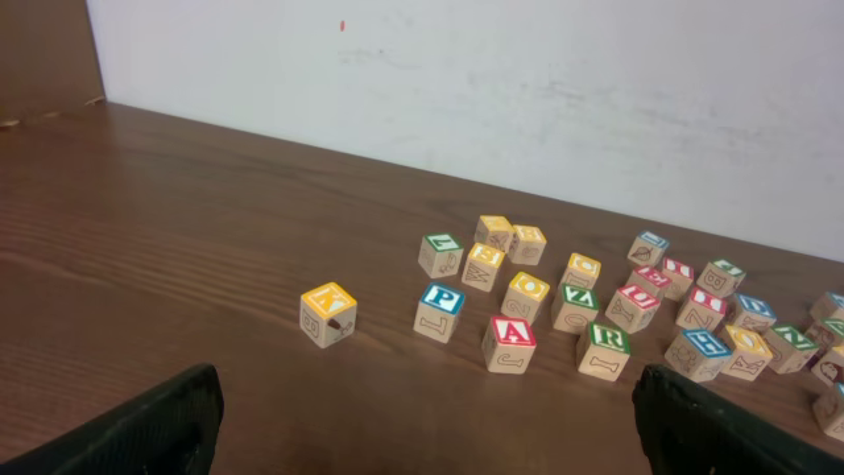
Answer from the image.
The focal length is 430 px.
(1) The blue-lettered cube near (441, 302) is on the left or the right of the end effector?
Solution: Right
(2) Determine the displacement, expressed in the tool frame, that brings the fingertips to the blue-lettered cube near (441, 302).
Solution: 13 mm to the right; 117 mm down; 203 mm forward
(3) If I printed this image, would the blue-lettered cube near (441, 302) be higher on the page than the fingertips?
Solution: Yes
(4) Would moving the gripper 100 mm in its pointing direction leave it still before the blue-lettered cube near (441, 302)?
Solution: Yes
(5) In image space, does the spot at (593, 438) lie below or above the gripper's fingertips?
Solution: Below
